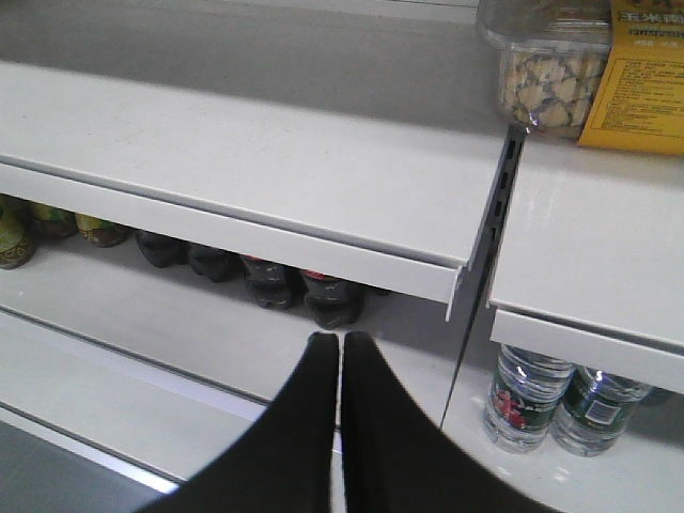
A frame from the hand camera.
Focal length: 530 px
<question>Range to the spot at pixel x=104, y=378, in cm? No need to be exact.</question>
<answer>66 cm.</answer>
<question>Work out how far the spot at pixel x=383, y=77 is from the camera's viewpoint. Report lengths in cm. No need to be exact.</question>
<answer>51 cm.</answer>
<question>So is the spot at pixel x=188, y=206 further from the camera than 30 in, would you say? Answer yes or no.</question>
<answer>No.</answer>
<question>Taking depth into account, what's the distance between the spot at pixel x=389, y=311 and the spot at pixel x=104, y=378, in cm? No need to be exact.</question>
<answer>37 cm.</answer>
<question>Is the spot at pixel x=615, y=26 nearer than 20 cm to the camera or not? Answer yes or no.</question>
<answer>No.</answer>
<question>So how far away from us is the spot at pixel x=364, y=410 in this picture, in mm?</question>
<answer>84 mm.</answer>
